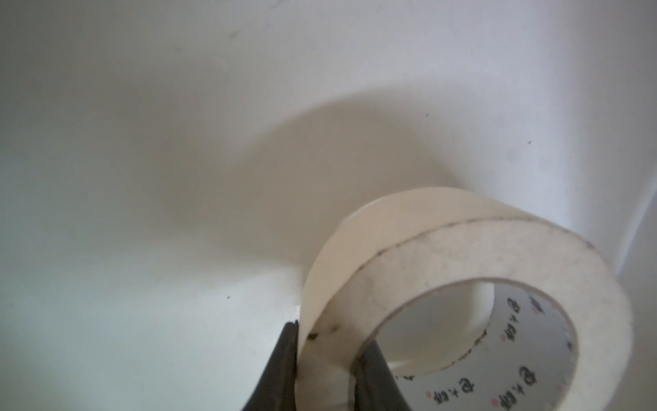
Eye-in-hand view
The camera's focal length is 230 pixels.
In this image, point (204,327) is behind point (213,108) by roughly 0.025 m.
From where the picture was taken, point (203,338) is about 0.122 m away.
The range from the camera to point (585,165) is 0.110 m.
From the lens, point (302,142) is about 0.102 m away.
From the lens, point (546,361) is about 0.085 m away.
